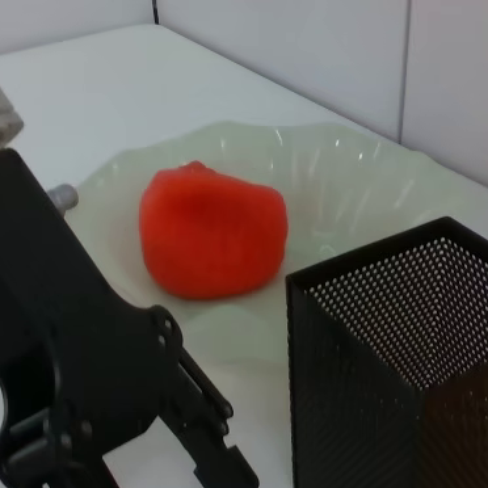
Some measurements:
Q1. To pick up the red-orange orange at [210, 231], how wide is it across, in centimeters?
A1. 8 centimeters

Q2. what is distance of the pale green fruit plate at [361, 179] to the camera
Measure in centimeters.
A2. 49 centimeters

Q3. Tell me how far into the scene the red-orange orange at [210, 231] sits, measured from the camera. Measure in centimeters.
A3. 43 centimeters

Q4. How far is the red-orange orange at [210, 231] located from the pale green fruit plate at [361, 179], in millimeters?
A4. 118 millimeters

